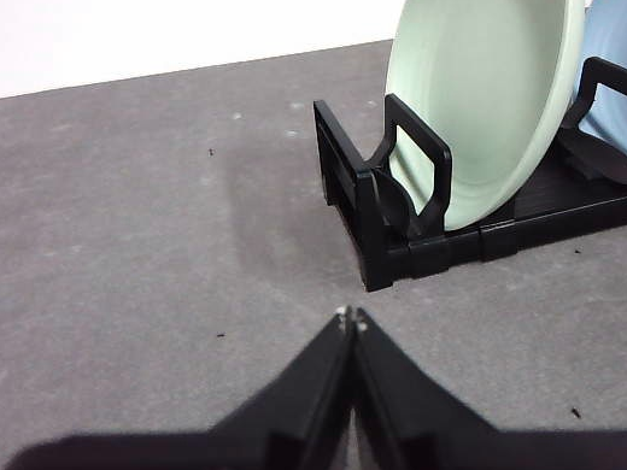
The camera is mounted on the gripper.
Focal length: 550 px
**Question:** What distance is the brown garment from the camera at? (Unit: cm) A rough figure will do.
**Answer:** no brown garment in this image

